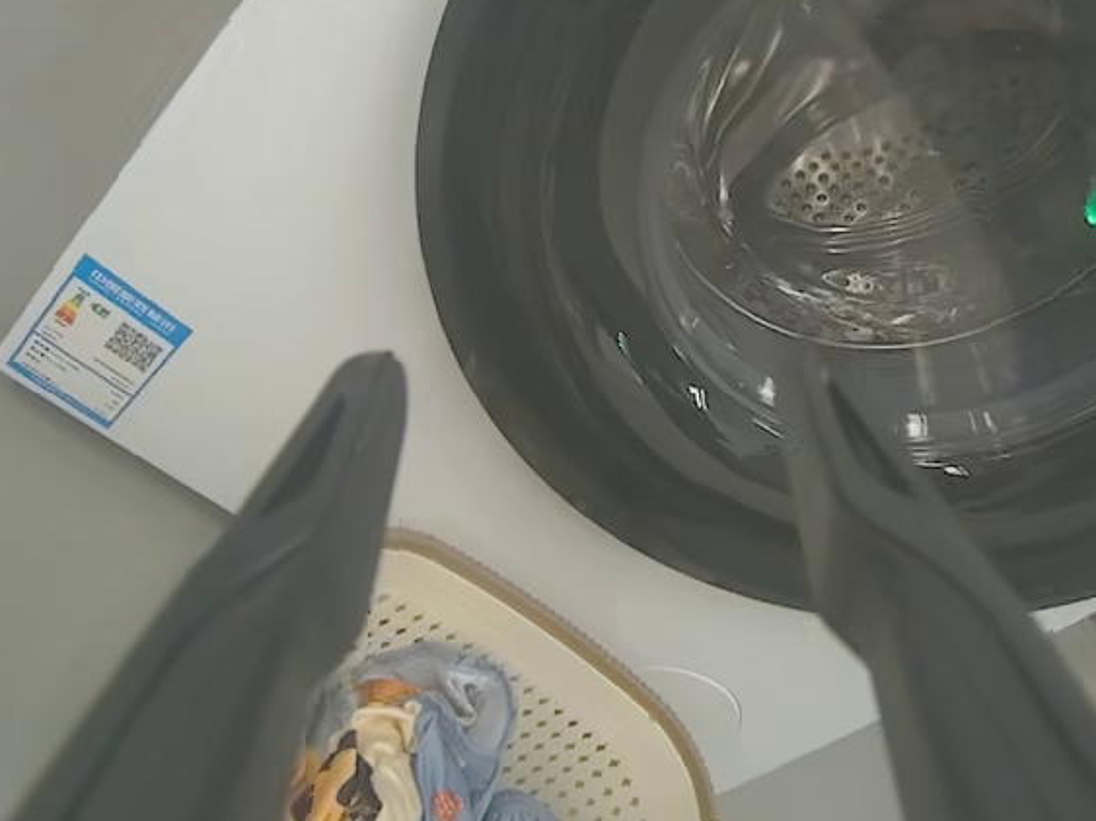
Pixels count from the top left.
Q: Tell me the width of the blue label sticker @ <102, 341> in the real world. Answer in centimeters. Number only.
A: 6.7
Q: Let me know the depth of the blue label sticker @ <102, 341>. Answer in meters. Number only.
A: 0.529
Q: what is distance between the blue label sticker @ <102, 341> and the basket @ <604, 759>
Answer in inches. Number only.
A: 15.4
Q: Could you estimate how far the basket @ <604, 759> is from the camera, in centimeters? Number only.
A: 60.1
